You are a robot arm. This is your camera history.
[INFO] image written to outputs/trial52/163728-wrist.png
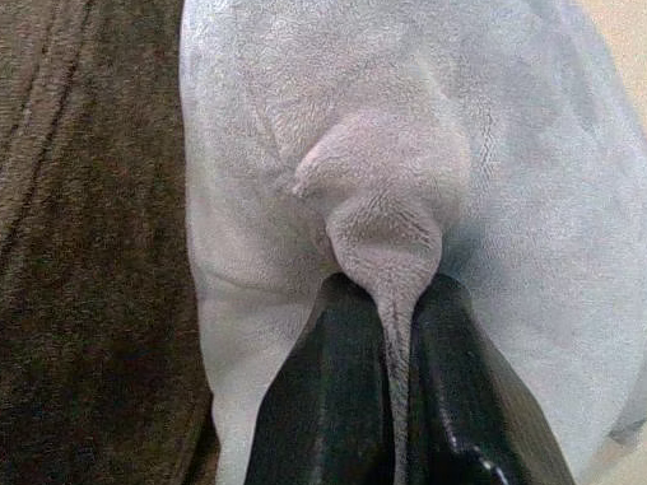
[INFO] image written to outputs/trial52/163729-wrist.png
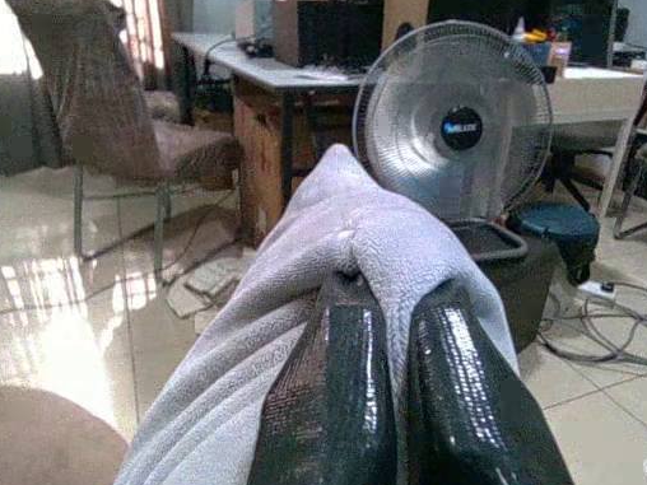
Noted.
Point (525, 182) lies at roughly 108.6 centimetres from the camera.
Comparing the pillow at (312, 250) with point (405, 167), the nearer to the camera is the pillow at (312, 250).
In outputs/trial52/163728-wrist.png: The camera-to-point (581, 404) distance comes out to 12.1 centimetres.
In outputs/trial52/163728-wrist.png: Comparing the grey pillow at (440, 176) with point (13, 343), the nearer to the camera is the grey pillow at (440, 176).
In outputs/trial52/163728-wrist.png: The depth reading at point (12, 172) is 13.8 centimetres.
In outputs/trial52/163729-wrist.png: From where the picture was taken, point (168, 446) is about 10.5 centimetres away.
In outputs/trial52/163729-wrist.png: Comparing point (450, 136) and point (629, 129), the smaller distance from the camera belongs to point (450, 136).
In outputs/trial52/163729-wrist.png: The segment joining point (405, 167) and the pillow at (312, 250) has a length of 97.9 centimetres.
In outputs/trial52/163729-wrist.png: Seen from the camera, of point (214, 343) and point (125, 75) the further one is point (125, 75).
